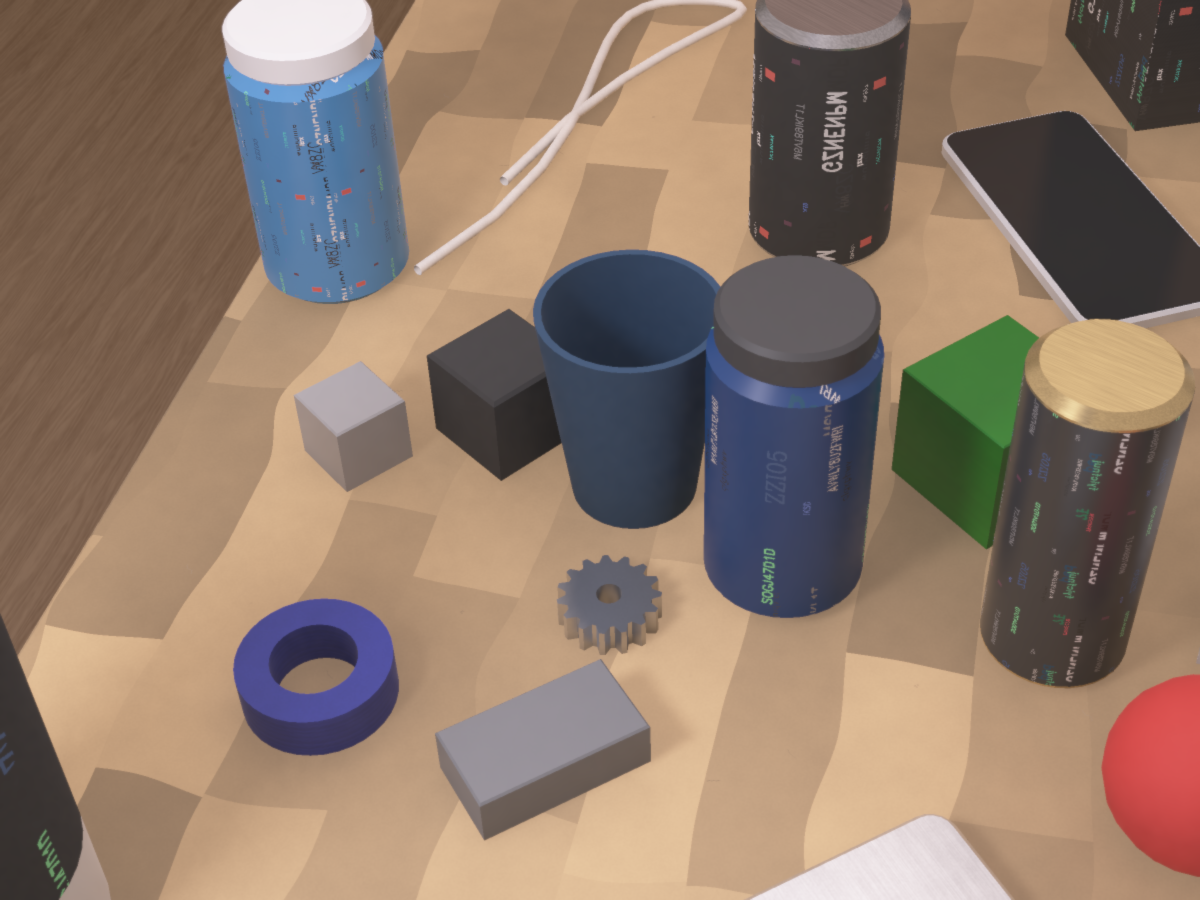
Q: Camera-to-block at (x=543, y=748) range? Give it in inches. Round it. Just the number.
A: 24
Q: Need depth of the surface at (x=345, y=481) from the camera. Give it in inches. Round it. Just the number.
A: 28
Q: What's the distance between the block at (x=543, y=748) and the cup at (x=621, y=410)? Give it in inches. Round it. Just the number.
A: 5
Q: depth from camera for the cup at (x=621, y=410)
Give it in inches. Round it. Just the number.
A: 26
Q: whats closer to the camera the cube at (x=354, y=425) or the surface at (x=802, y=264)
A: surface at (x=802, y=264)
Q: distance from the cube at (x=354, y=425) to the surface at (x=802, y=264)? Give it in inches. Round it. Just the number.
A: 8
